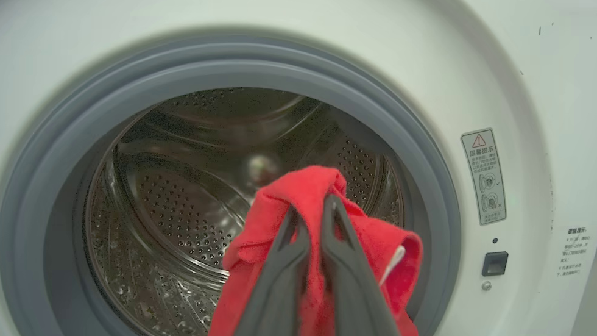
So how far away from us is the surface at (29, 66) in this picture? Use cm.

17.9 centimeters.

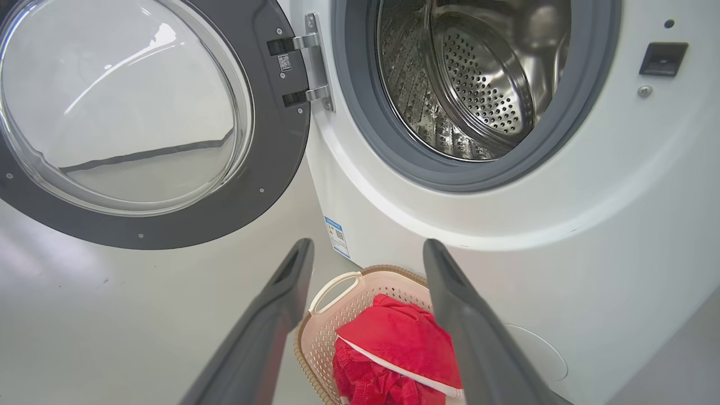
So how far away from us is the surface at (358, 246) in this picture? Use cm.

63.9 centimeters.

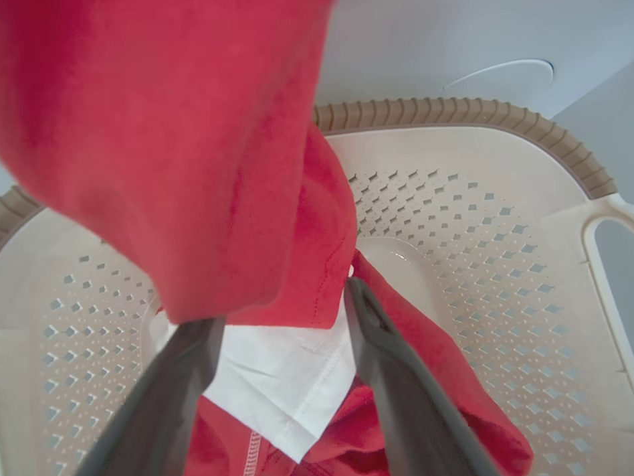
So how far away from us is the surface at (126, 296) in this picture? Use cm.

19.3 centimeters.

